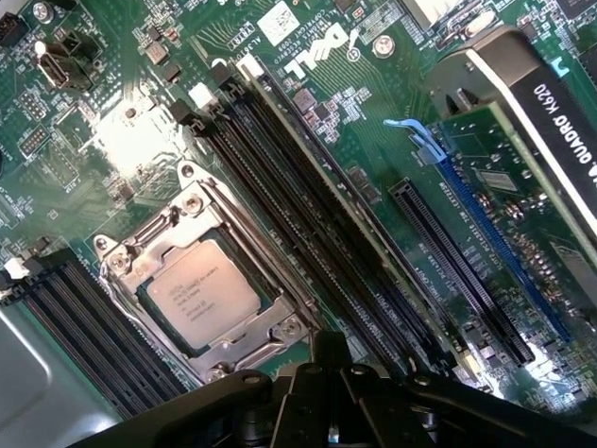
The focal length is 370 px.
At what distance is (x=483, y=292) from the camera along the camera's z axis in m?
0.146

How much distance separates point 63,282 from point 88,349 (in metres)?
0.037

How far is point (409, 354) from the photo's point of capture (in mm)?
162

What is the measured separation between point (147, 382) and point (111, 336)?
2.9 centimetres

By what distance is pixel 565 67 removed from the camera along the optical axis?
123 millimetres

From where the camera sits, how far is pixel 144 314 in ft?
0.578

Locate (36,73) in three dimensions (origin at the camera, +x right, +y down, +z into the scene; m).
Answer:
(-0.115, -0.066, 0.162)

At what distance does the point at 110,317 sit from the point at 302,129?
0.423 ft

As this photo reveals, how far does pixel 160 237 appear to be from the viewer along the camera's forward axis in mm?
164

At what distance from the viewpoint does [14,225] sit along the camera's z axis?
17.9 cm

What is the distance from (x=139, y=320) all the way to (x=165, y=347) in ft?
0.059

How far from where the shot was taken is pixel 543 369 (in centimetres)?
15.9

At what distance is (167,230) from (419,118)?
115mm

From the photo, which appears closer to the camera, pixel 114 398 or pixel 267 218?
pixel 267 218

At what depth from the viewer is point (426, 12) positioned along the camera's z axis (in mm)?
127

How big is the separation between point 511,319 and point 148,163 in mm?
171

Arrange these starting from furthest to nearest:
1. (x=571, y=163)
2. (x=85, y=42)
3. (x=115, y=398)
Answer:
(x=115, y=398) > (x=85, y=42) > (x=571, y=163)

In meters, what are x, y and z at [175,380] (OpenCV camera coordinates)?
(-0.062, 0.079, 0.185)

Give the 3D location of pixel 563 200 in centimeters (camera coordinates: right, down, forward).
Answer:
(5.7, -0.5, 7.9)

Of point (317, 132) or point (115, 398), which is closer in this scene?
point (317, 132)

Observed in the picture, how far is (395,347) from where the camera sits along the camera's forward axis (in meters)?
0.162

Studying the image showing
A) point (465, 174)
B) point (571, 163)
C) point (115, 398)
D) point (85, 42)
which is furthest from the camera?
point (115, 398)
